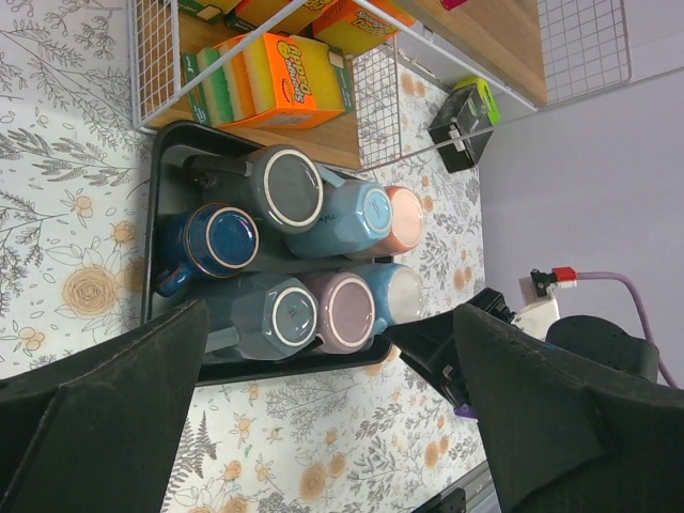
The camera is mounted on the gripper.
Along the horizontal axis of the image, is the dark blue mug at pixel column 210, row 241 left or right of the light blue mug at pixel column 395, row 283? left
Given that the black tray at pixel column 174, row 195 won't move, must the light blue mug at pixel column 395, row 283 go left or right to reach it? left
Regarding the picture, is the black tray at pixel column 174, row 195 down or up from the light blue mug at pixel column 395, row 283? up
Is the dark blue mug at pixel column 210, row 241 too wide for a 0.1 m grip? Return a boolean. false
Against the light blue mug at pixel column 395, row 283, is the dark blue mug at pixel column 210, row 241 farther from or nearer to the camera? Reply farther or closer. closer
